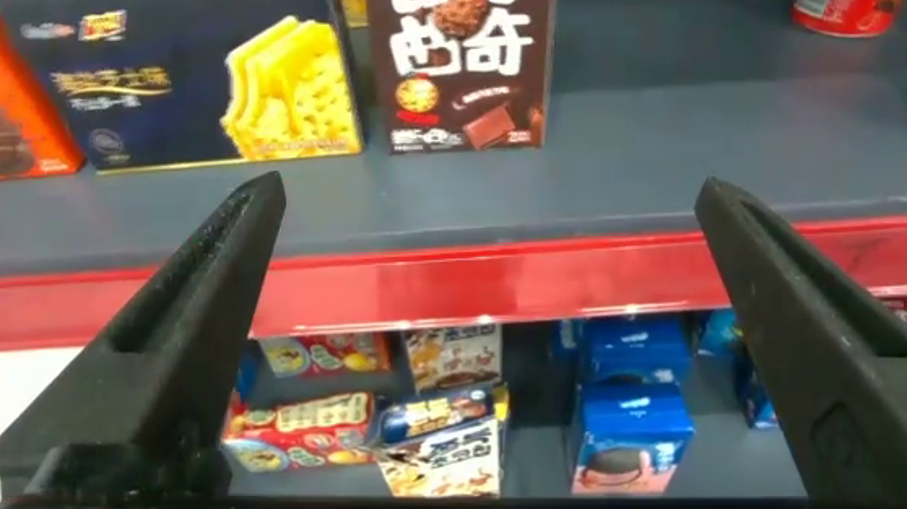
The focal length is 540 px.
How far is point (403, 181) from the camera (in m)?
0.291
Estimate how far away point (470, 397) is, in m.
0.470
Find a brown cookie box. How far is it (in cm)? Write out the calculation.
Location: (457, 30)
Endpoints: (371, 38), (551, 38)
Apparent size = 551 - 371 = 180 px
True size: about 8.8 cm
Distance = focal length * true size / apparent size = 540 * 8.8 / 180 = 26.4 cm
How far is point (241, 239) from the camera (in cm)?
9.9
